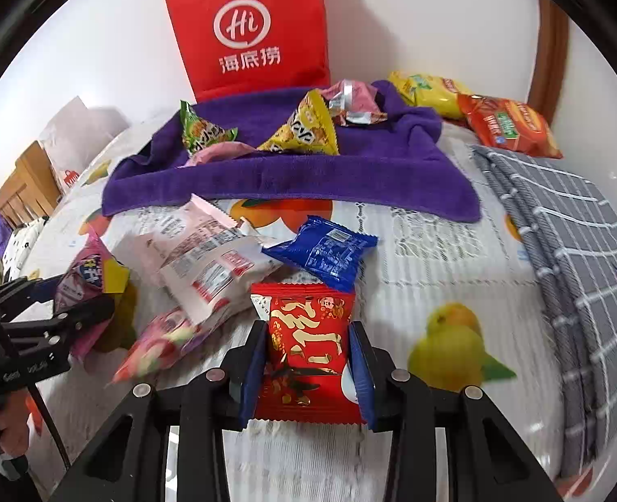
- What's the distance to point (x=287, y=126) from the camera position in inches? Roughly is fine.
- From the lens, point (x=287, y=126) is about 9 inches away.
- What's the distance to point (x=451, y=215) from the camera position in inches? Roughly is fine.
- From the lens, point (x=451, y=215) is about 7 inches away.
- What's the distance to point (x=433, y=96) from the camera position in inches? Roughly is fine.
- From the lens, point (x=433, y=96) is about 11 inches away.
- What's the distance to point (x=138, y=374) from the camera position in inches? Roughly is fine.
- From the lens, point (x=138, y=374) is about 4 inches away.
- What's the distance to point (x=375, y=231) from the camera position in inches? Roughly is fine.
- From the lens, point (x=375, y=231) is about 7 inches away.
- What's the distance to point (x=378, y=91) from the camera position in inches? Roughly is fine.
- From the lens, point (x=378, y=91) is about 11 inches away.
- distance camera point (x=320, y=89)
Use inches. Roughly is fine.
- Point (x=320, y=89) sits 12 inches from the camera.
